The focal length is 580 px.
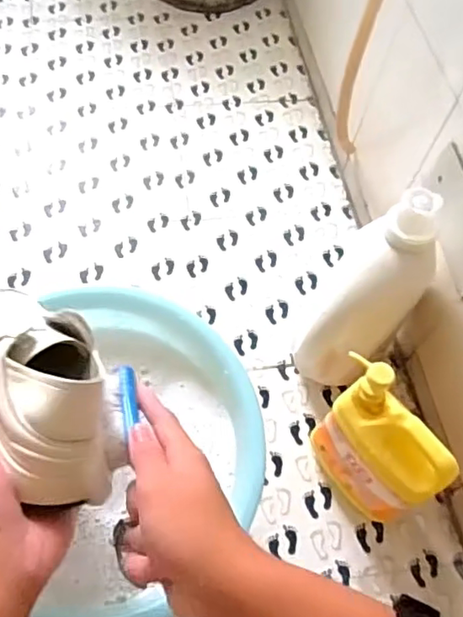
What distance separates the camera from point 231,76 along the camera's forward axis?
4.050 ft

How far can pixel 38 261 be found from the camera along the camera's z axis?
3.201 feet

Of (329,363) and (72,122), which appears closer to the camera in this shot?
(329,363)

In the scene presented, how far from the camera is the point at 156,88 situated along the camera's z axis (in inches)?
47.52

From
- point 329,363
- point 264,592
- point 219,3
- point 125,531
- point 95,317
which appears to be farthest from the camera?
point 219,3

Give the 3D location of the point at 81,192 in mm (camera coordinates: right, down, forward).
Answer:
(-280, -217, 1053)

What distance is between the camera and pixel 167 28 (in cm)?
129.3

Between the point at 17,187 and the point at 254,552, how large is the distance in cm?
91.7

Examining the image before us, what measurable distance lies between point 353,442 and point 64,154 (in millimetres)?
755

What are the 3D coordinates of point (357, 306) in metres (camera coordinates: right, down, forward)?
(0.157, -0.003, 0.739)

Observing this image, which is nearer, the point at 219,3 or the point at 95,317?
the point at 95,317

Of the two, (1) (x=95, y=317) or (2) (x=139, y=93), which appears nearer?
(1) (x=95, y=317)

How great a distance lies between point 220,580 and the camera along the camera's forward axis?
0.31 m

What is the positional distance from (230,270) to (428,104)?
40.1 cm

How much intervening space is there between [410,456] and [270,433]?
252 mm

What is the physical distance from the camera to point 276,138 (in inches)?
45.52

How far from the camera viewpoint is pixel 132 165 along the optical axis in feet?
3.61

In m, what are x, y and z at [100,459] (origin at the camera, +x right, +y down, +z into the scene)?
(-0.089, 0.103, 0.392)

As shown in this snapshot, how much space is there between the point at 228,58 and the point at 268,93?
133mm

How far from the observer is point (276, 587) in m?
0.31

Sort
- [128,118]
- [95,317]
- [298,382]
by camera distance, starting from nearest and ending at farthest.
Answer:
[95,317]
[298,382]
[128,118]

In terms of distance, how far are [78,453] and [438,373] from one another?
0.61m

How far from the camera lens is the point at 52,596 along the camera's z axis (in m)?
0.54
